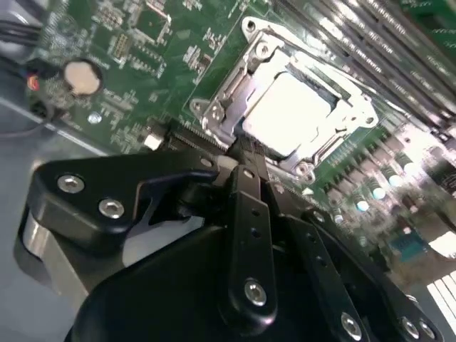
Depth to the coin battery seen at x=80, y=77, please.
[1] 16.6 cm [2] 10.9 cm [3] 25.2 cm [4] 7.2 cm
1

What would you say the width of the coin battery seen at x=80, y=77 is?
2.3 cm.

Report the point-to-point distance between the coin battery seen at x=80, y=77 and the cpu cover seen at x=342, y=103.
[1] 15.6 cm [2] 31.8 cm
1

